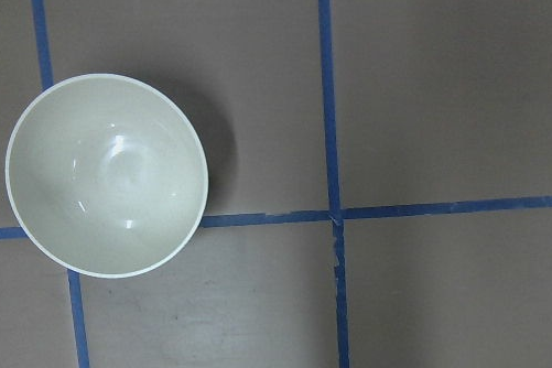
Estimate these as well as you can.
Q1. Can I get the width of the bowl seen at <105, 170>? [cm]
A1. 15.1 cm.

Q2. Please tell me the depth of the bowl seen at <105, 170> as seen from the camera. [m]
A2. 0.448 m.

